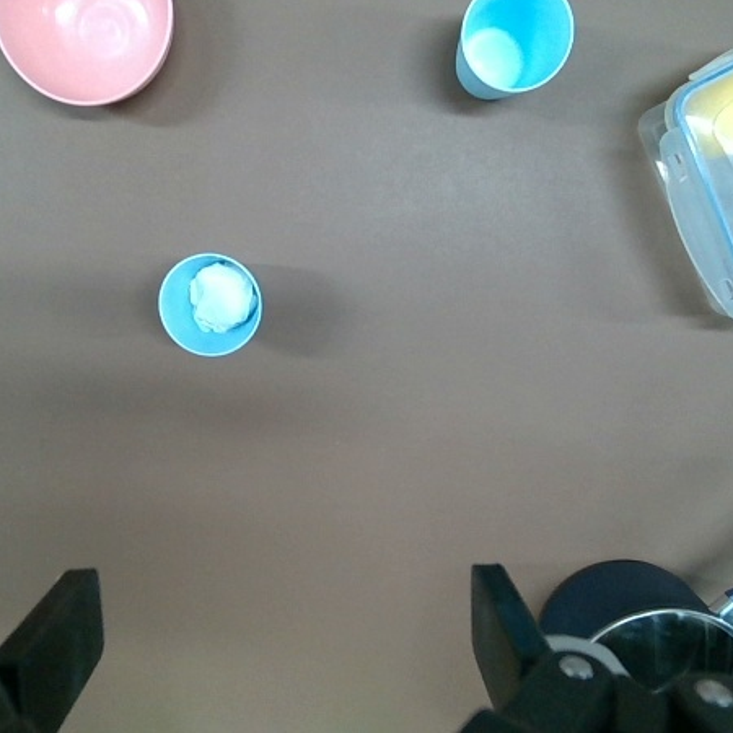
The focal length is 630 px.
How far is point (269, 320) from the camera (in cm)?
54.7
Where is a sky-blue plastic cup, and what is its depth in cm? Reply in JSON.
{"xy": [175, 300], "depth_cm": 50.5}
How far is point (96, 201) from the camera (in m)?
0.530
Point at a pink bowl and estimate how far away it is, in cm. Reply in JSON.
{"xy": [82, 17], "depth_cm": 48.9}
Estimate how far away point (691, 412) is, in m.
0.553
